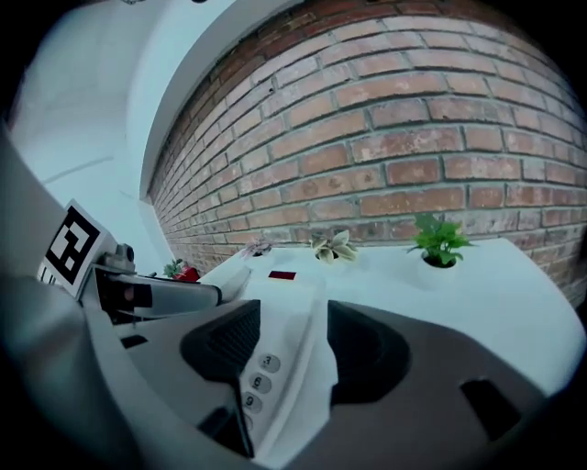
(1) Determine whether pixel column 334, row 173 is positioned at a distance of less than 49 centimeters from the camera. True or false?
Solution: true
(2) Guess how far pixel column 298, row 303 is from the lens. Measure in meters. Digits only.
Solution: 0.127
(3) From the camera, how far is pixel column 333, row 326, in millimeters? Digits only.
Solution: 84
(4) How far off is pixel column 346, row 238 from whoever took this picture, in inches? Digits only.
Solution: 8.6
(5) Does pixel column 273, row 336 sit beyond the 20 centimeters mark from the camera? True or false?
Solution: false
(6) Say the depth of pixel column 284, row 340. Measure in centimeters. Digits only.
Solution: 10.1
